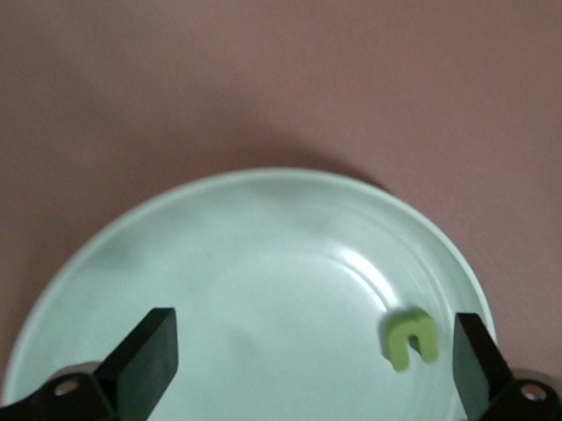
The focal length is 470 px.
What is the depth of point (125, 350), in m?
0.12
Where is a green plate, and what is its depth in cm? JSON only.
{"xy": [282, 266], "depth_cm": 20.5}
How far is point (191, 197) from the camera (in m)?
0.17
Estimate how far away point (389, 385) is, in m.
0.22
